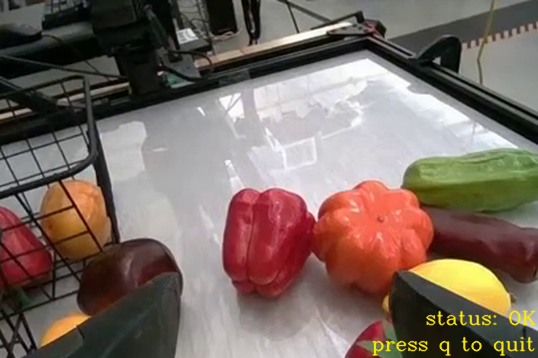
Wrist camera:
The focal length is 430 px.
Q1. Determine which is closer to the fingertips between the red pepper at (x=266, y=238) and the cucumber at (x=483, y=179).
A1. The red pepper.

